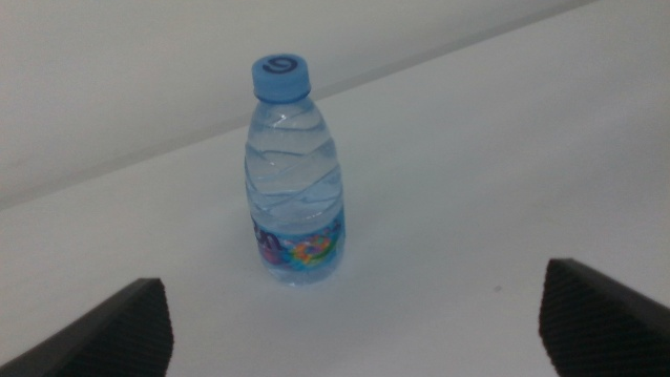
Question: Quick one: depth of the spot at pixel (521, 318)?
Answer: 33.6cm

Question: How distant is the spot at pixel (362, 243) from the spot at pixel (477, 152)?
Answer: 16.2cm

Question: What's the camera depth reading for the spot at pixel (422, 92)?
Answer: 56.7cm

